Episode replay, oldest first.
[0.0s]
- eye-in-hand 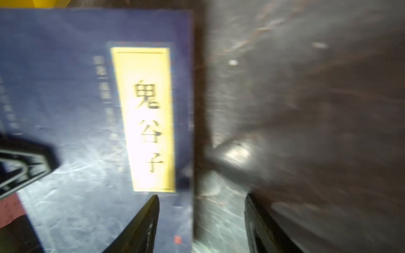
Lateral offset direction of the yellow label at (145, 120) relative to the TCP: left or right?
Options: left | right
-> left
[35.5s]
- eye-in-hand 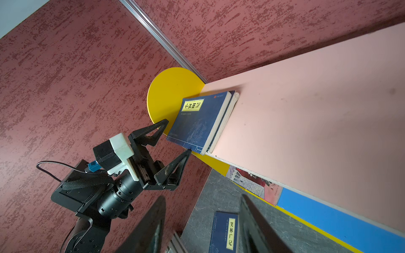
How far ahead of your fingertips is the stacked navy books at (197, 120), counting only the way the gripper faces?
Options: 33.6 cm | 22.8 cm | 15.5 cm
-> 22.8 cm
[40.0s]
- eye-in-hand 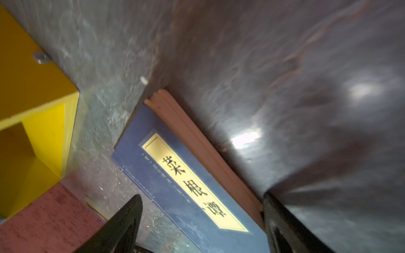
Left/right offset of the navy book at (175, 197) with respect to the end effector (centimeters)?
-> 2.0 cm left
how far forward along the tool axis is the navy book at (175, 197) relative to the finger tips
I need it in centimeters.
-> 2.0 cm
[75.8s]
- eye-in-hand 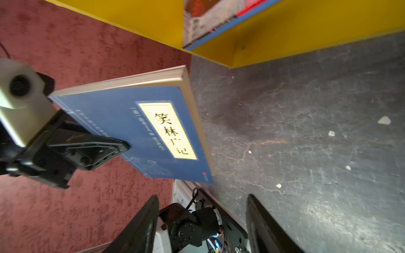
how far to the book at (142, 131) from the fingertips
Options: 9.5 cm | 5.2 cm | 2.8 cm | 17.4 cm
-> 9.5 cm
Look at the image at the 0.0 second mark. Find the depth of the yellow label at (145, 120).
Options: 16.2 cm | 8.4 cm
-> 8.4 cm
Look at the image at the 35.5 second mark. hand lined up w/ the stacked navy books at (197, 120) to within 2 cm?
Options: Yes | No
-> No
